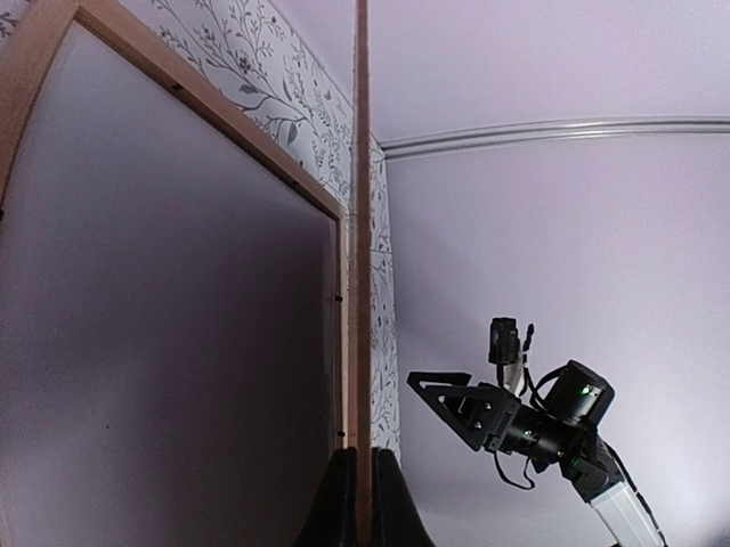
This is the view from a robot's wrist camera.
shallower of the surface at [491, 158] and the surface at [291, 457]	The surface at [291, 457].
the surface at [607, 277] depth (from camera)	629 mm.
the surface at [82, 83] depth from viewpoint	123 mm.
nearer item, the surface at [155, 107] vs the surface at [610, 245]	The surface at [155, 107].
